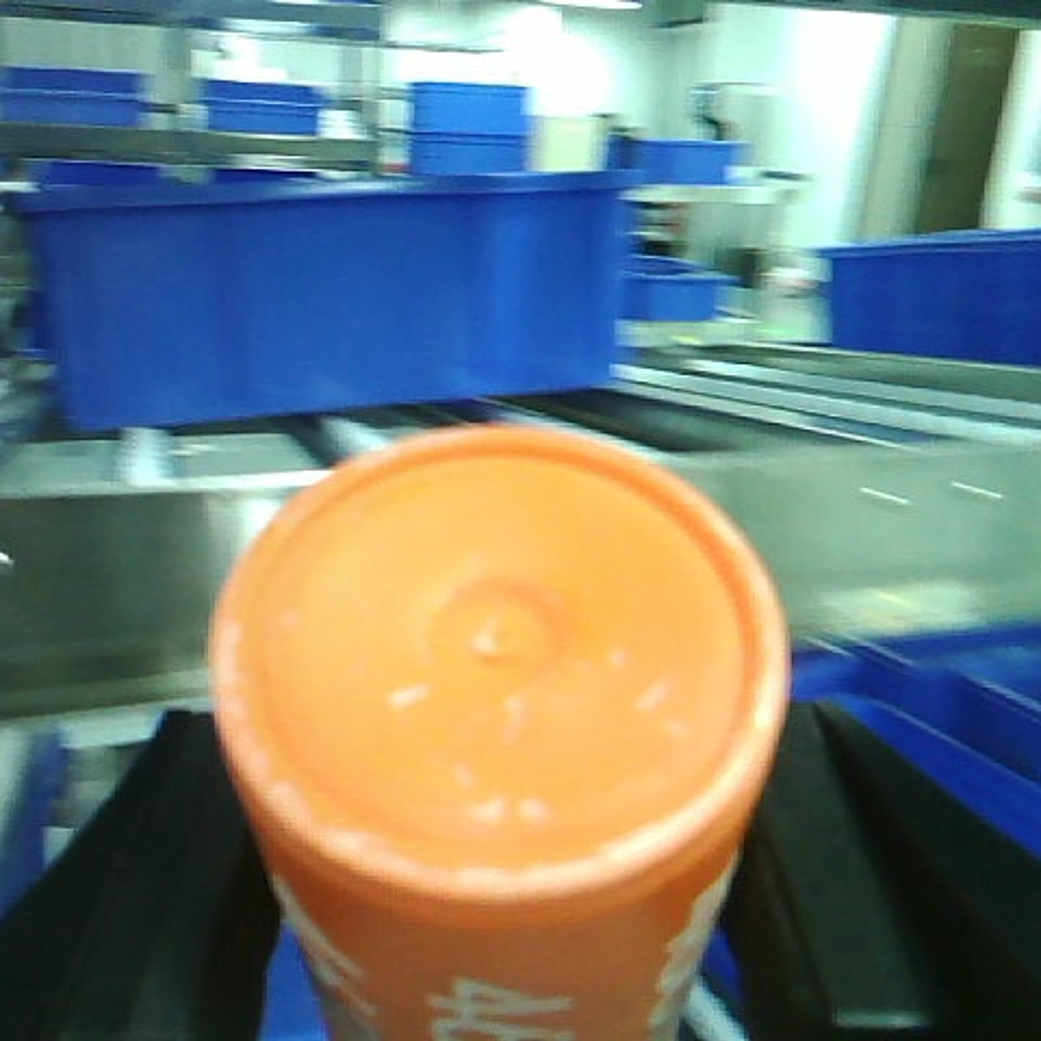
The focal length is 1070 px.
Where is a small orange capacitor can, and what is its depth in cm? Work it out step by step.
Position in the image: (497, 653)
Edge pixels: (217, 733), (779, 733)
Size in pixels = 779 - 217 = 562 px
Physical size: about 4.3 cm
Depth = focal length * physical size / size in pixels = 1070 * 4.3 / 562 = 8.2 cm
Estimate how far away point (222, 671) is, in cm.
8.5
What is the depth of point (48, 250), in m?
0.737
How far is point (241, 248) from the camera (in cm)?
76.8
